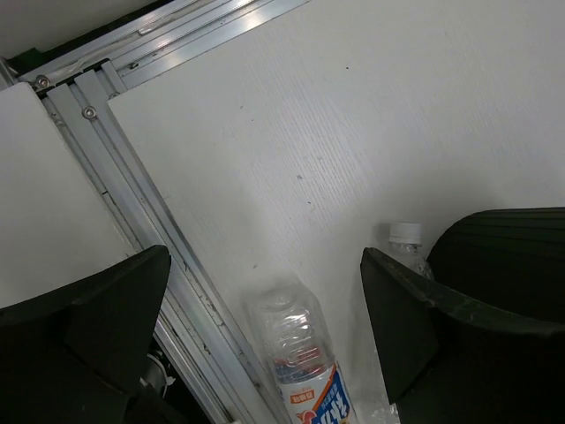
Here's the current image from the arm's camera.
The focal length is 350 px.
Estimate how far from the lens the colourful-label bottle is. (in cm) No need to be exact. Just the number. 32
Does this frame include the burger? no
